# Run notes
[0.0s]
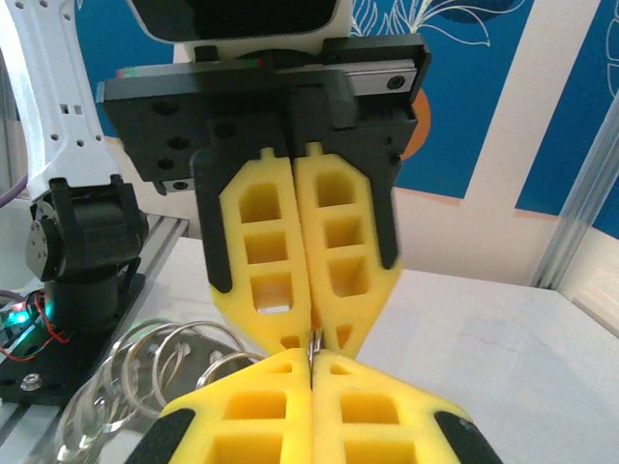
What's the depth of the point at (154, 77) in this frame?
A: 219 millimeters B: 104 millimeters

B

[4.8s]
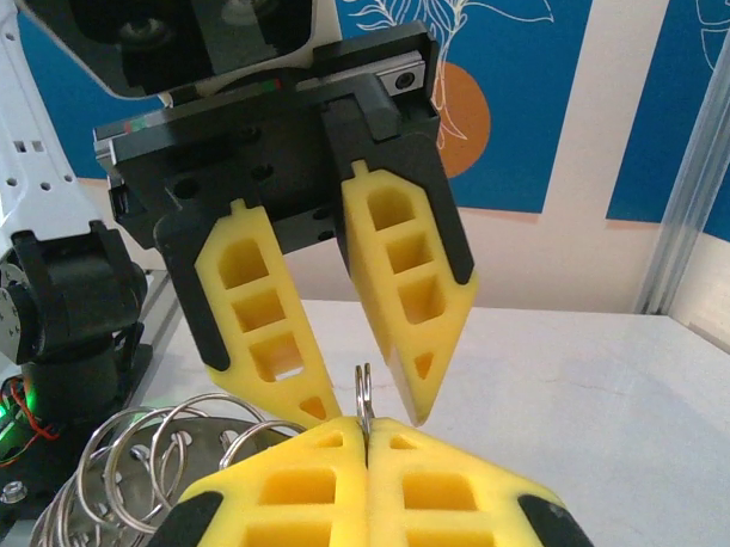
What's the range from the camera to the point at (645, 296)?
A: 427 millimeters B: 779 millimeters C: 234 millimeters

B

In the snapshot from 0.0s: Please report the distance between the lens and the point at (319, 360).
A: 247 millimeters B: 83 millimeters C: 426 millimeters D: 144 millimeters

B

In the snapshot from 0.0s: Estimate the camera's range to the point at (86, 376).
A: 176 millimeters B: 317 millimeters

B

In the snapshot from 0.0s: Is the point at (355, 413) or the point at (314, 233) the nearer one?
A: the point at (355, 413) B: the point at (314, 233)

A

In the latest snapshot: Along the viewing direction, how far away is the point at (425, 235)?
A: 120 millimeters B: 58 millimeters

A

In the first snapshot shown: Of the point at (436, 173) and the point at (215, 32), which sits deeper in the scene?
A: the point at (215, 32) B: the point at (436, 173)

B

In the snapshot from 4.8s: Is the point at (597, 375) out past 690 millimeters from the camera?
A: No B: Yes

A

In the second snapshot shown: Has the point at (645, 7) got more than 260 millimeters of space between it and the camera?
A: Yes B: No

A

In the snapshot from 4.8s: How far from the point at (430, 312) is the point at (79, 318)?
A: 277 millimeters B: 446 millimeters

A

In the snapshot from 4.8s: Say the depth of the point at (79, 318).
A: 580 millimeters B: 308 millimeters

B

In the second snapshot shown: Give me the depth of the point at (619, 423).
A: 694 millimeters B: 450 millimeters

B

